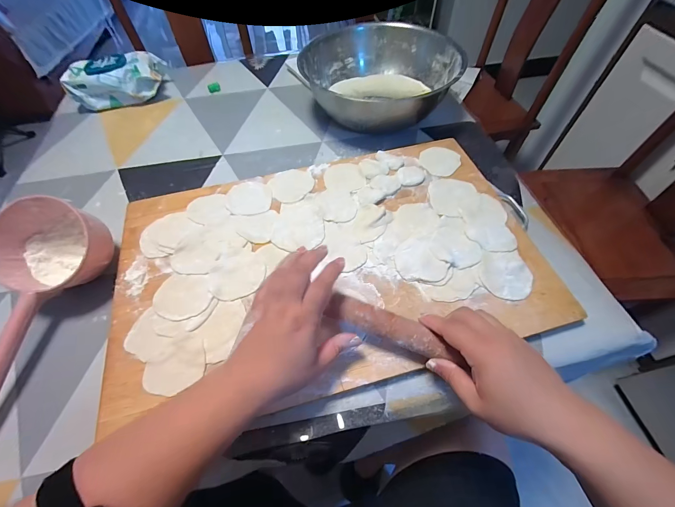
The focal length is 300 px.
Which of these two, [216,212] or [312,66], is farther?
[312,66]

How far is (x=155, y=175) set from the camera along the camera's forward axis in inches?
20.73

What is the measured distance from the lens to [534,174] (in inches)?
35.87

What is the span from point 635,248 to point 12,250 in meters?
1.346

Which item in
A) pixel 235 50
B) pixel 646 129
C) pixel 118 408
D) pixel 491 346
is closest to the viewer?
pixel 491 346

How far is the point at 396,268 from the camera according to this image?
15.41 inches

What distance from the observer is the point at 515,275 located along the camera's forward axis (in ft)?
1.248

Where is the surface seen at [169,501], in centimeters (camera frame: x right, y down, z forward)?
(-11.8, 17.5, 21.1)

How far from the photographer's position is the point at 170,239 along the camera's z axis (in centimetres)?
42.4

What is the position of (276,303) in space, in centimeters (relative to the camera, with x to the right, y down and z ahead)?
(-5.8, 4.7, 28.5)

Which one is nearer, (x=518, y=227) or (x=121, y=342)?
(x=121, y=342)

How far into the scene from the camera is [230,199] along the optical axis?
0.464 m

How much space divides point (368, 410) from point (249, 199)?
13.22 inches

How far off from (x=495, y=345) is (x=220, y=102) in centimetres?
80.5

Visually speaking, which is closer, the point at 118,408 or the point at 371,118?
the point at 118,408

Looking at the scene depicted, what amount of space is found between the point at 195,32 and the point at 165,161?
81.4cm

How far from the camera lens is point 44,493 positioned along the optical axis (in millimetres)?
198

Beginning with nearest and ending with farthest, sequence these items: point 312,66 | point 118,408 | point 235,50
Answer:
point 118,408
point 312,66
point 235,50

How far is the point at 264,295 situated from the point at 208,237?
180 millimetres

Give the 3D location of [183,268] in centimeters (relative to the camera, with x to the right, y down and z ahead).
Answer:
(-20.5, 2.0, 39.8)

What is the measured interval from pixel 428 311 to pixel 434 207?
0.166 m

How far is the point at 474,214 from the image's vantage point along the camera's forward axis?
0.434 metres

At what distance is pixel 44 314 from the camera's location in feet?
1.240
